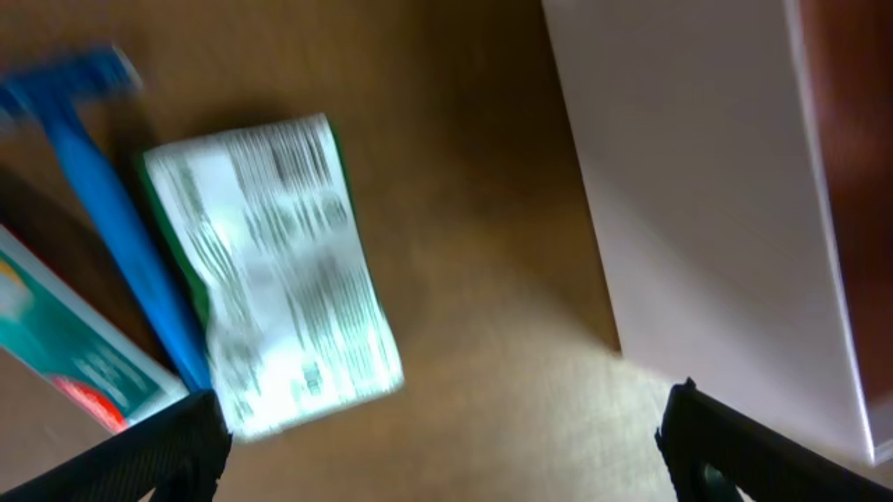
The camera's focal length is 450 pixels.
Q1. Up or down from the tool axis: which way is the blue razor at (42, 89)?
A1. up

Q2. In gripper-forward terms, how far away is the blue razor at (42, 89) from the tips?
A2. about 6.6 cm

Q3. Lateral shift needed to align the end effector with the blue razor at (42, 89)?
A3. left by 11.7 cm

